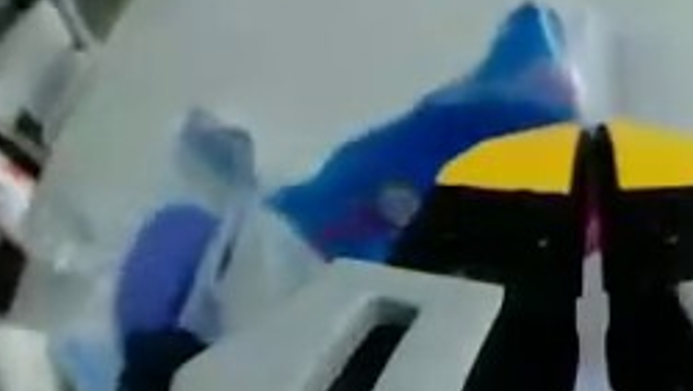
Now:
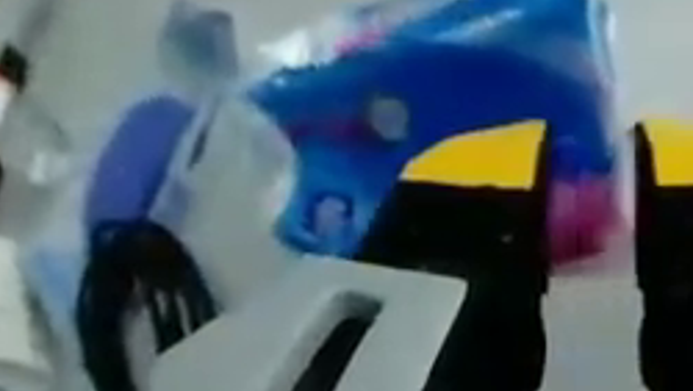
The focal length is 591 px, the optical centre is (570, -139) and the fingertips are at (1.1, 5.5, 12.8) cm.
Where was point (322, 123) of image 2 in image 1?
[340, 222]
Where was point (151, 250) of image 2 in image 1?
[183, 351]
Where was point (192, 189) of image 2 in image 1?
[221, 300]
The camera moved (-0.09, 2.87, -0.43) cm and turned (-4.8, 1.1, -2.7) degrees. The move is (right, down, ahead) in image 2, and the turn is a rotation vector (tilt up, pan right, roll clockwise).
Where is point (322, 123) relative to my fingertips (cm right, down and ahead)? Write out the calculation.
In image 1: (340, 222)
Lens distortion: too large to triangulate
Depth ≈ 17.0 cm
Right of the camera ≈ -8.2 cm
Down from the camera ≈ 8.7 cm
From the fingertips = (right, down, depth) - fingertips = (-8.2, 8.7, 17.0) - (1.1, 5.5, 12.8) = (-9.3, 3.2, 4.2) cm
Between the fingers? no
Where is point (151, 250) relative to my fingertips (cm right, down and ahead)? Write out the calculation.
In image 1: (183, 351)
Lens distortion: too large to triangulate
Depth ≈ 15.2 cm
Right of the camera ≈ -16.9 cm
Down from the camera ≈ 15.7 cm
From the fingertips = (right, down, depth) - fingertips = (-16.9, 15.7, 15.2) - (1.1, 5.5, 12.8) = (-18.0, 10.2, 2.4) cm
Between the fingers? no
